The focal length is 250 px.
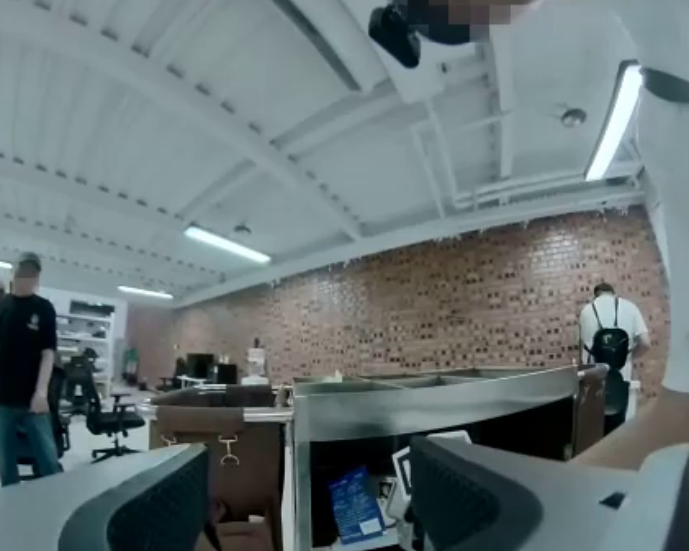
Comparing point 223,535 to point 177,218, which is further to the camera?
point 177,218

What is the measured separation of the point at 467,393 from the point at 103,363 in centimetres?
598.2

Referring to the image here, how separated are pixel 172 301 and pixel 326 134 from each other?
474.9cm

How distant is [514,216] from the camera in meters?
2.522

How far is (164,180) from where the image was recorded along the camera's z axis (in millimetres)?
2163

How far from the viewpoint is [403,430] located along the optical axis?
379mm

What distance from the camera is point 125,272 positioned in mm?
3743

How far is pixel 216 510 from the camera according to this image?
273 millimetres

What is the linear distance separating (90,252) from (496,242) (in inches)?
232.00

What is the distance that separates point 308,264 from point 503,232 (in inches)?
103.59

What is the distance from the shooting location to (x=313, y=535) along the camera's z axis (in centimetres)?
32.2

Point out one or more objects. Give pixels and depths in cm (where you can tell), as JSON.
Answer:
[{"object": "cart", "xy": [426, 396], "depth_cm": 40.7}, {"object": "blue packet", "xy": [355, 506]}]

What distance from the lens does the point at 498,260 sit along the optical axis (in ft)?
8.404

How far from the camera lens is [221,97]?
4.997 feet

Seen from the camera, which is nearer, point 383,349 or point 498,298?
point 498,298

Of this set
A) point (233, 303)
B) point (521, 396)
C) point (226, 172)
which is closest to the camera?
point (521, 396)

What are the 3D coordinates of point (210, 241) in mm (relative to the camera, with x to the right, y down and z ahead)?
(-1560, -448, 2676)

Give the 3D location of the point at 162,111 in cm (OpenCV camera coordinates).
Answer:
(-131.6, -132.6, 146.7)
